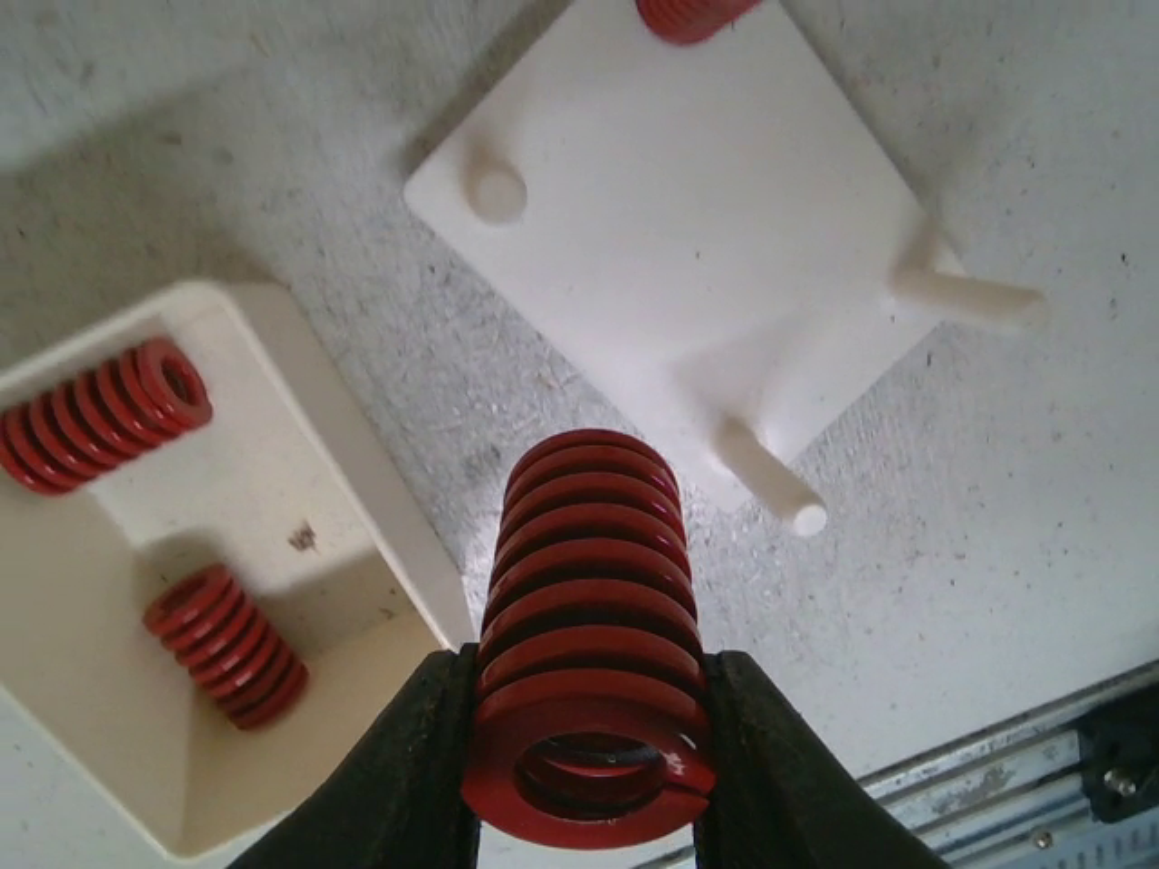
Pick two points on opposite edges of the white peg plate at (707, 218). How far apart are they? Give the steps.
Physical size ~ 15.8 cm
Opposite edges: (532, 44), (872, 384)
Size in pixels = sqrt((872 - 532)**2 + (384 - 44)**2) = 481 px
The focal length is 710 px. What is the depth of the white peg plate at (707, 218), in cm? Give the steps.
Depth = focal length * physical size / size in pixels = 710 * 15.8 / 481 = 23.3 cm
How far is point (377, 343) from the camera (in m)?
0.239
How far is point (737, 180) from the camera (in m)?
0.224
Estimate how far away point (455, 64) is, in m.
0.213
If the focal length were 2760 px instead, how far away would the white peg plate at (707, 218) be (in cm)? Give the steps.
Depth = focal length * physical size / size in pixels = 2760 * 15.8 / 481 = 90.7 cm
